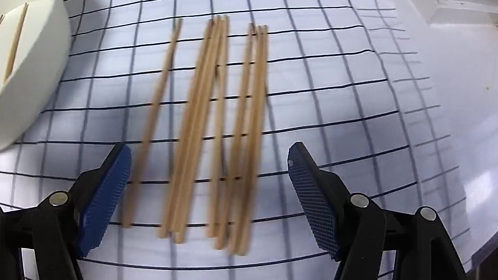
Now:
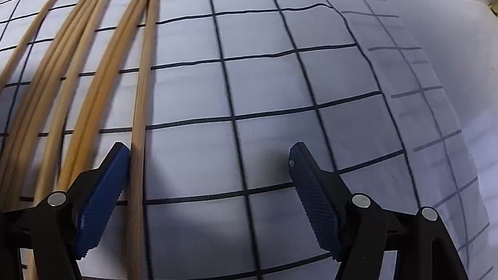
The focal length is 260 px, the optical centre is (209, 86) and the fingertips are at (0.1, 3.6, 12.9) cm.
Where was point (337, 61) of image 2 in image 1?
[373, 92]
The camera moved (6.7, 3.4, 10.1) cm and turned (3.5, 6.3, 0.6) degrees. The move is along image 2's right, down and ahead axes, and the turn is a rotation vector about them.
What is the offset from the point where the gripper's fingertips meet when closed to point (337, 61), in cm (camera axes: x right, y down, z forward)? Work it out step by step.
Same point in image 1: (373, 92)
Lens distortion: too large to triangulate
Estimated depth: about 15.0 cm
Right of the camera: about 8.1 cm
Down from the camera: about -1.6 cm
Offset = (right, down, depth) - fingertips = (8.1, -1.6, 15.0) - (0.1, 3.6, 12.9) = (8.0, -5.2, 2.1) cm
Between the fingers? no
